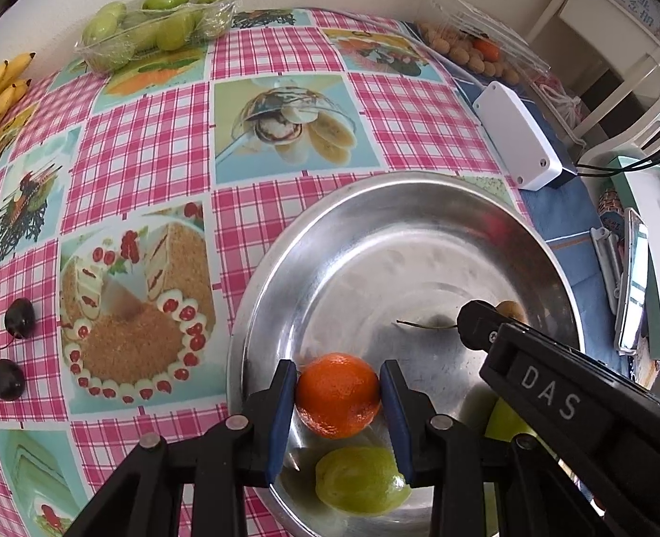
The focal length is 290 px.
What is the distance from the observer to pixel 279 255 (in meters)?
0.129

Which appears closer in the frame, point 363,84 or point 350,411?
point 350,411

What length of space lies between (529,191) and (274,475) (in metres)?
0.304

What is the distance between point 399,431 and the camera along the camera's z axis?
0.073 m

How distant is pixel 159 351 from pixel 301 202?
12.1cm

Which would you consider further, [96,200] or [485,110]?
[485,110]

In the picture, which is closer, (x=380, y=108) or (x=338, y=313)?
(x=338, y=313)

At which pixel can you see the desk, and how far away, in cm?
(147,148), 17.2 cm

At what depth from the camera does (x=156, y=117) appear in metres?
0.183

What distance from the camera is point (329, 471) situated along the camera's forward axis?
0.350ft

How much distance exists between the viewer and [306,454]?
126mm

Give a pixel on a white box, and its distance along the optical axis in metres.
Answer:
[519,136], 0.212 metres

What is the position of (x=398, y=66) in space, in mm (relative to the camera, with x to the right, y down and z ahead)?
(73, -223, 256)

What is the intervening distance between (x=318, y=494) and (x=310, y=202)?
0.530ft

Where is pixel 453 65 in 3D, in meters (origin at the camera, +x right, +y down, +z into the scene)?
(0.145, -0.249, 0.265)

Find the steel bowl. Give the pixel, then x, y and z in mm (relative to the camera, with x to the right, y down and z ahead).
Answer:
(384, 196), at (30, -40, 157)

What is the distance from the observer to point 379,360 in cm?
15.4

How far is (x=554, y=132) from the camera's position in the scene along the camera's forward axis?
311 mm

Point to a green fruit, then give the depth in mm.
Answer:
[361,481], 101 mm

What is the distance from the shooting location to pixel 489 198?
0.554 feet

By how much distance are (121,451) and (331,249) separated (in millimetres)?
171
